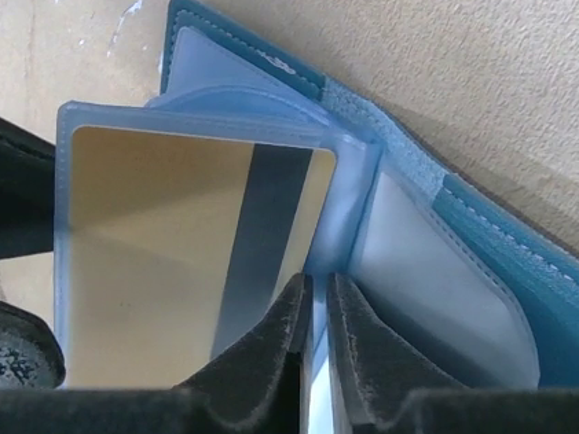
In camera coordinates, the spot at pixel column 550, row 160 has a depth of 10.7 cm.
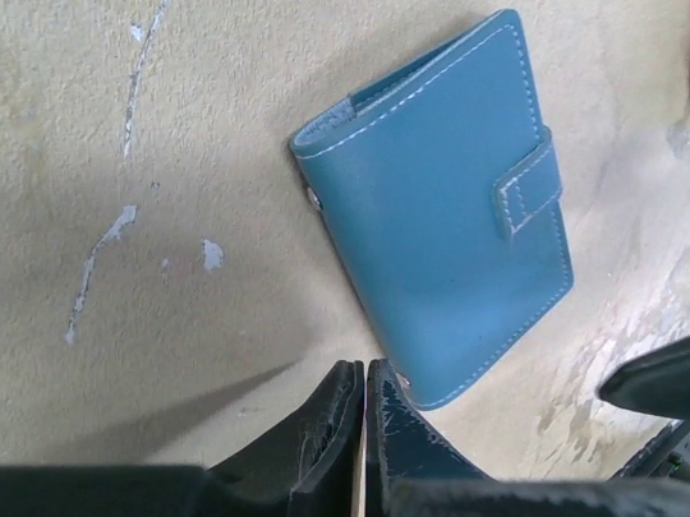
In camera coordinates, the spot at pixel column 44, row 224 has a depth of 10.7 cm.
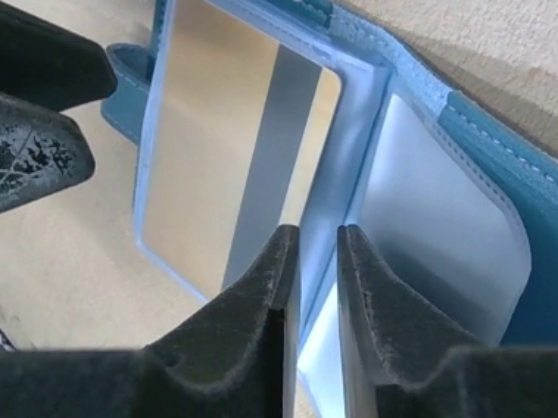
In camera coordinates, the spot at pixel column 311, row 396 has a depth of 18.4 cm.
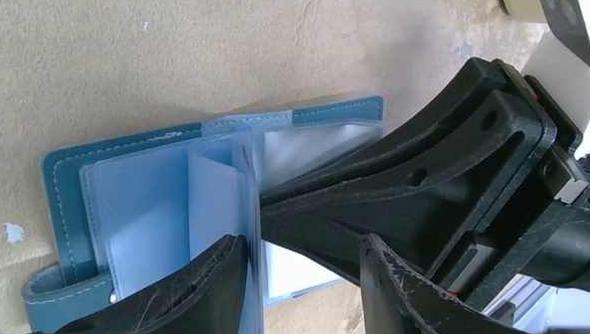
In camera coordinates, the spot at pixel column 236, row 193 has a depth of 15.5 cm.
